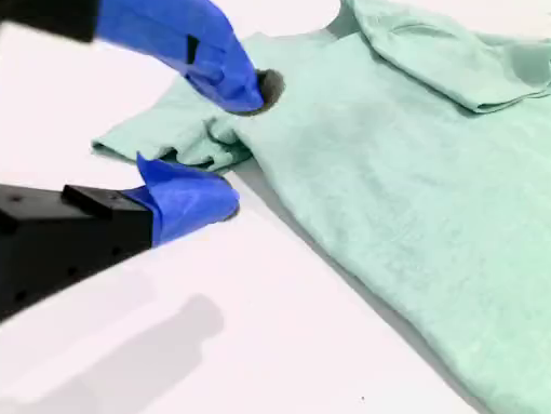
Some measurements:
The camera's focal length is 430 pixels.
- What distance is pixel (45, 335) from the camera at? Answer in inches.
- Roughly 7.2 inches.
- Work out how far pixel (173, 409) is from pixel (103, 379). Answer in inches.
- Roughly 1.3 inches.
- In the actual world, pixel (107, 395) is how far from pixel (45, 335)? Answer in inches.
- Roughly 1.7 inches.
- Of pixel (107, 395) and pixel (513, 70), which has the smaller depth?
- Pixel (107, 395).
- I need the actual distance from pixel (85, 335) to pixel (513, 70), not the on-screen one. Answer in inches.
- Roughly 13.7 inches.
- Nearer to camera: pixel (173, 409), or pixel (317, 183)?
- Pixel (173, 409).
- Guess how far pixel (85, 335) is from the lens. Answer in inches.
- Roughly 7.1 inches.
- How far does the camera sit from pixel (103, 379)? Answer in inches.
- Roughly 6.5 inches.
